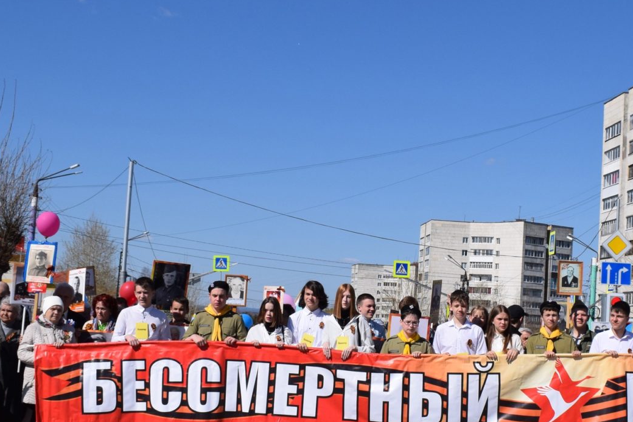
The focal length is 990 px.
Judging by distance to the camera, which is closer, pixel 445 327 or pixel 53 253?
pixel 445 327

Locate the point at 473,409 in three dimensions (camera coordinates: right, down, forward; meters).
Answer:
(1.95, 2.48, 12.10)

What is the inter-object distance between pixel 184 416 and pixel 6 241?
21.4m

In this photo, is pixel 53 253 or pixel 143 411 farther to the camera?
pixel 53 253

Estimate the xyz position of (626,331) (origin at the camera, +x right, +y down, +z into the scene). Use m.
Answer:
(4.27, 1.65, 13.25)

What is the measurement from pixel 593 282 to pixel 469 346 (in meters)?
37.7

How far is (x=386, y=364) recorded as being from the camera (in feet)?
40.7

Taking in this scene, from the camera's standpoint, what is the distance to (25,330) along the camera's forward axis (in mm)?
12945

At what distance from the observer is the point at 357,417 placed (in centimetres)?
1222

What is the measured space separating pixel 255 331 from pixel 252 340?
0.47ft

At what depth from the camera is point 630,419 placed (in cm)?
1172

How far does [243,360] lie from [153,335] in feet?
4.56

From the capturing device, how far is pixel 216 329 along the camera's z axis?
13.0 meters

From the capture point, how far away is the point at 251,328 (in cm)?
1338

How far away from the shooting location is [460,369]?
12263 mm

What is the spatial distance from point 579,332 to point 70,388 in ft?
21.4

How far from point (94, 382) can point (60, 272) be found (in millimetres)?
20543

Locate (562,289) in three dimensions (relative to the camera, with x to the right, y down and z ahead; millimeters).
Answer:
(7986, 2532, 31511)

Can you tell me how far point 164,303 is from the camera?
78.7 ft

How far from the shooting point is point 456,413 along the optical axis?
39.7 ft

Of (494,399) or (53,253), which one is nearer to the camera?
(494,399)
